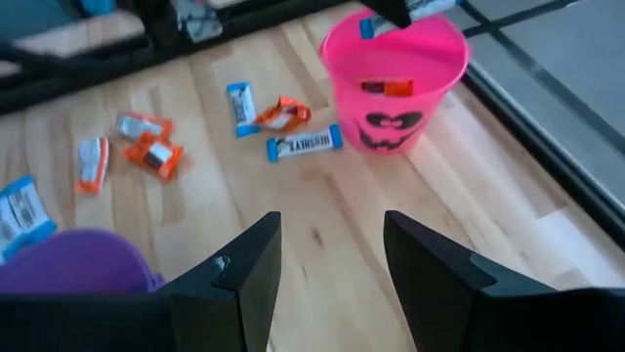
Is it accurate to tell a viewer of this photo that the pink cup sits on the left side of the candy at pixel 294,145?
no
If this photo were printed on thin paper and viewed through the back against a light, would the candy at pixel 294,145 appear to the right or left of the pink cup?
right
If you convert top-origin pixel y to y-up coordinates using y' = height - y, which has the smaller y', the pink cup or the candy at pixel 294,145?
the candy
